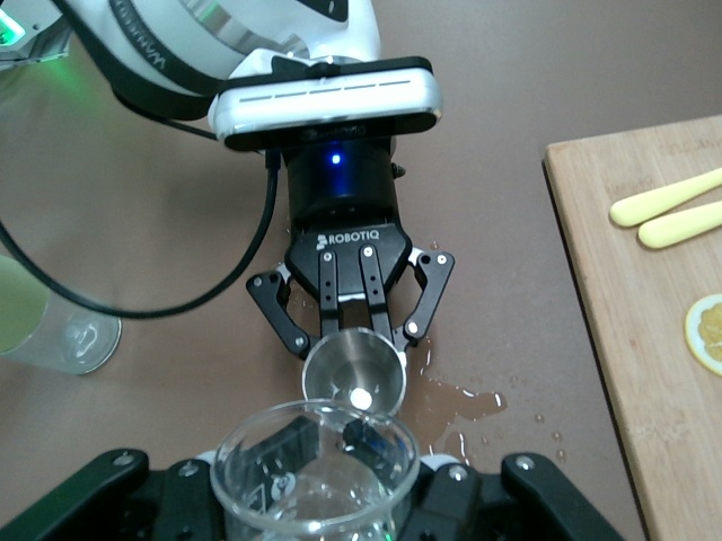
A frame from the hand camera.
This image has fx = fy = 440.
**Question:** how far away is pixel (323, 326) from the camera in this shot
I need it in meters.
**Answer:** 0.22 m

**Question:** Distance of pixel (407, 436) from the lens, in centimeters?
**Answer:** 12 cm

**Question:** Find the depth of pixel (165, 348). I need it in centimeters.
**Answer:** 40 cm

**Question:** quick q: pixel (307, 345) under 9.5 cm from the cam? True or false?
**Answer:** false

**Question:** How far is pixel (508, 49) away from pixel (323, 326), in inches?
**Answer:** 15 in

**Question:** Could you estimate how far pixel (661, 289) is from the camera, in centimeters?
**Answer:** 31 cm

